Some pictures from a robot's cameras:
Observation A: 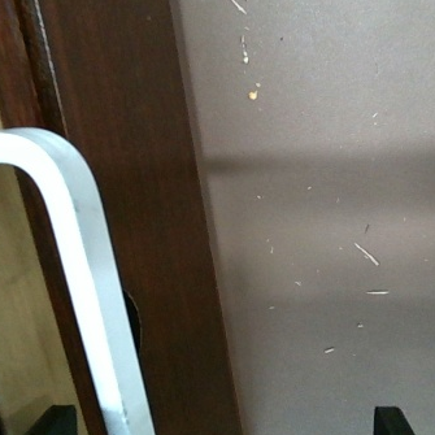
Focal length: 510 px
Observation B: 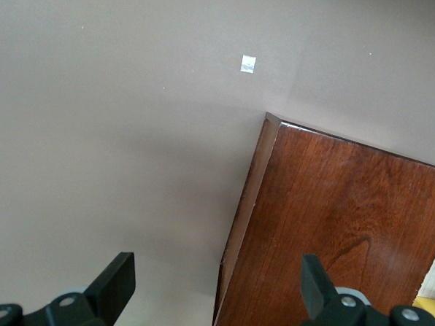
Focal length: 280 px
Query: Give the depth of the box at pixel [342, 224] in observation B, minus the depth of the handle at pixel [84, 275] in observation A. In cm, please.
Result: 24.6 cm
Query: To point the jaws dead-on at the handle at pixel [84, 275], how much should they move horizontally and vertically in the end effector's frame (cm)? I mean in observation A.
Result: Left 3.1 cm and up 5.4 cm
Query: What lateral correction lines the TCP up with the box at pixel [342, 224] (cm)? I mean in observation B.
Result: Right 14.9 cm
